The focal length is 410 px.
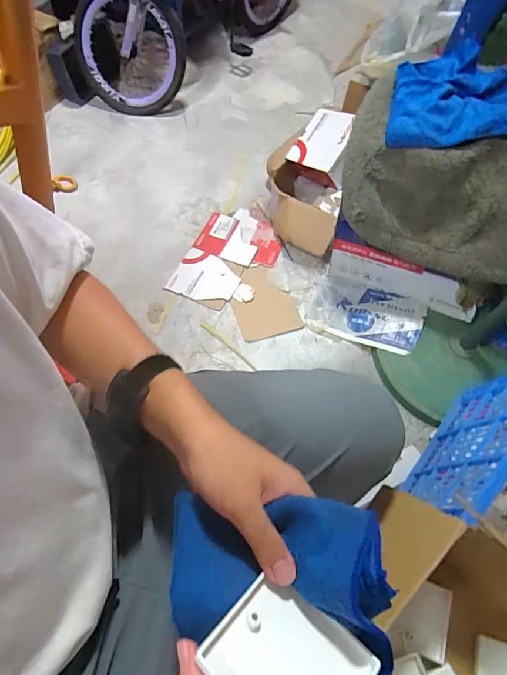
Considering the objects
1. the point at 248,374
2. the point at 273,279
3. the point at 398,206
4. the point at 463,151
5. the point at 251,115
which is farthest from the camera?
the point at 251,115

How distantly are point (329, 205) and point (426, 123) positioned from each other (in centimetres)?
38.9

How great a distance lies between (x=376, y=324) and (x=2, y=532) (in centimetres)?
110.2

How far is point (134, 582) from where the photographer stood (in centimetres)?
36.5

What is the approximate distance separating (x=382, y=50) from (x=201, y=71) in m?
0.826

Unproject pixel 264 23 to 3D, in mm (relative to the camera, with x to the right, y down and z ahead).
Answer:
(41, -1411, 1875)

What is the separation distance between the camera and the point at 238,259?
1.323m

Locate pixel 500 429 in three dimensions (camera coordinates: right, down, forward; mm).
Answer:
(460, 173, 813)

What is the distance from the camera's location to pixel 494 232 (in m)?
0.966

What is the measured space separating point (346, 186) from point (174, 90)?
3.416ft

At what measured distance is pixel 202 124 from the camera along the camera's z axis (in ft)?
5.175

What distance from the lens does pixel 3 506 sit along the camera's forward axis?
0.861 feet

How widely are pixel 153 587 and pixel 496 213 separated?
979 mm

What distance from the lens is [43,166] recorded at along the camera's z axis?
727 millimetres

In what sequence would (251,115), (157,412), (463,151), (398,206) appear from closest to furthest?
(157,412), (463,151), (398,206), (251,115)

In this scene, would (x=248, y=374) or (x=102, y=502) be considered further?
(x=248, y=374)

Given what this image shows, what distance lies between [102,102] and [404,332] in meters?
1.406

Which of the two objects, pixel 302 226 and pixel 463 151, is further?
pixel 302 226

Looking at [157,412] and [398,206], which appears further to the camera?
[398,206]

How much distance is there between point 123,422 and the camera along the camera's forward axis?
14.00 inches

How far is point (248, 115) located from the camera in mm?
1648

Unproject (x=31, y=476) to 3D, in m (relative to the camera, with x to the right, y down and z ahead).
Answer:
(-0.164, 0.102, 0.286)

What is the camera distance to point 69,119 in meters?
1.560
